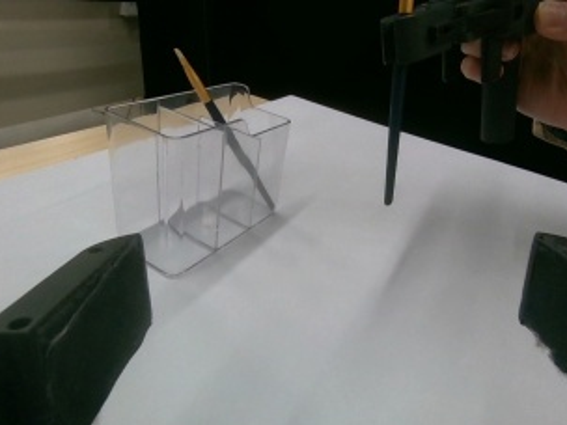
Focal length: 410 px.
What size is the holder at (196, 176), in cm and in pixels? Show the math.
True size ≈ 13.1 cm
Edge pixels: (112, 196), (282, 163)
Size in the image = sqrt((282 - 112)^2 + (196 - 163)^2) = 173 px
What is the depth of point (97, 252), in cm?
7.4
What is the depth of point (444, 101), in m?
0.92
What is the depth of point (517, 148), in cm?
80.8
